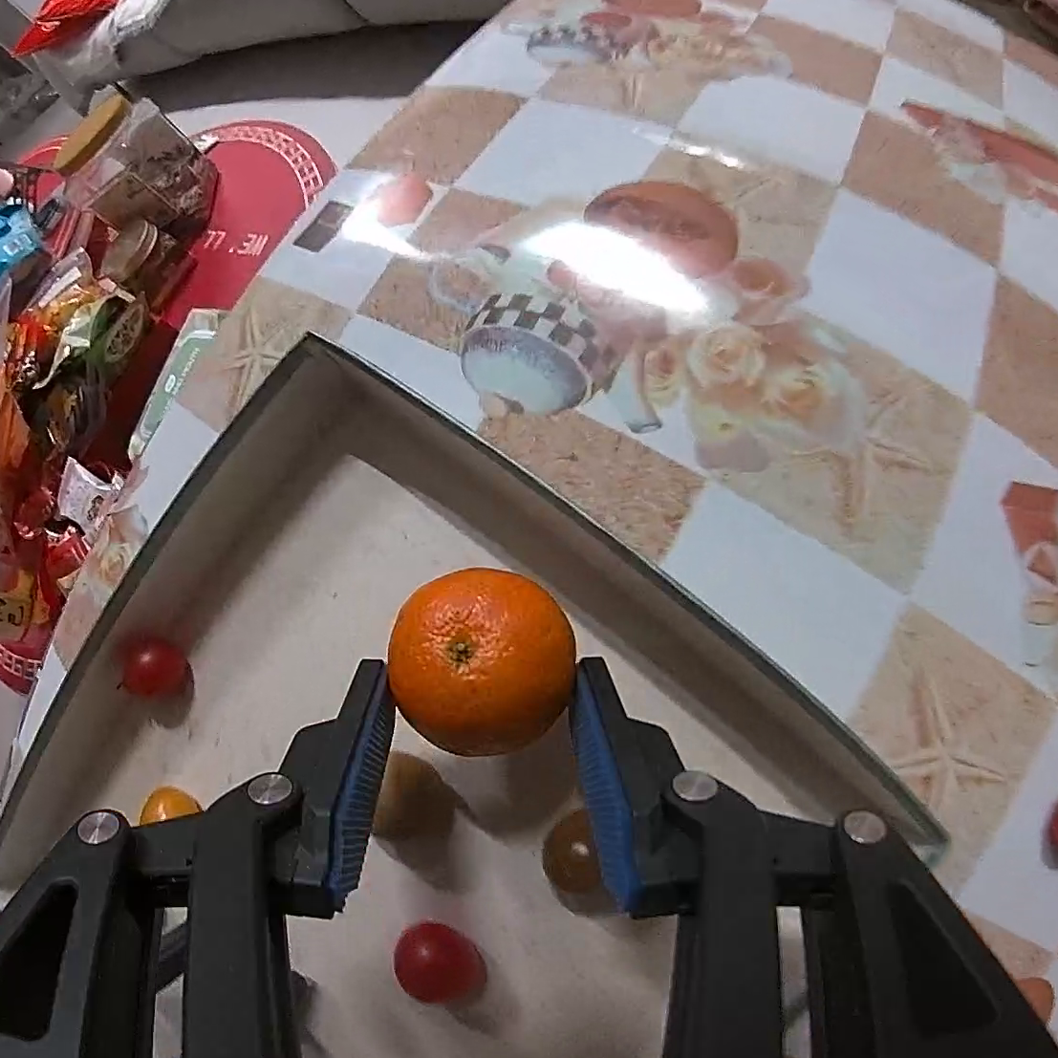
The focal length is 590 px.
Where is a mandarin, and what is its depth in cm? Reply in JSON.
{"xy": [482, 659], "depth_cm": 10.5}
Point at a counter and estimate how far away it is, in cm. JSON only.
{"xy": [876, 280], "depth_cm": 14.3}
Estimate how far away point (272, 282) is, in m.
0.215
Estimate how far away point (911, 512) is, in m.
0.128
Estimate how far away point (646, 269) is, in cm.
16.7
